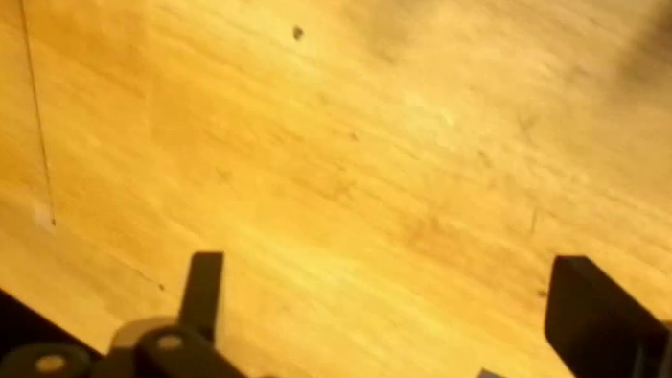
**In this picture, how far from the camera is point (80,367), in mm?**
107 mm

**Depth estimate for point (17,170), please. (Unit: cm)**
43 cm

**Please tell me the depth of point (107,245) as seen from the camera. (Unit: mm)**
442 mm

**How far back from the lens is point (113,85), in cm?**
34 cm

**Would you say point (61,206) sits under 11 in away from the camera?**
no

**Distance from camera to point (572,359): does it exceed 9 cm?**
yes

